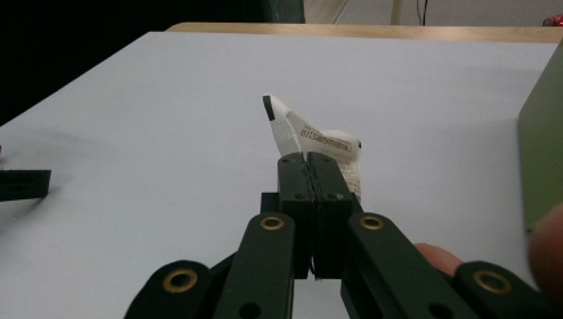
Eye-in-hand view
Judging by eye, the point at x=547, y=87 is 0.200 m from the camera.
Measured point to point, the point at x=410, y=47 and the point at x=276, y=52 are 0.169 m apart.
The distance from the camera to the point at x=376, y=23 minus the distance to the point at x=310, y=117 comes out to 1.681 m.
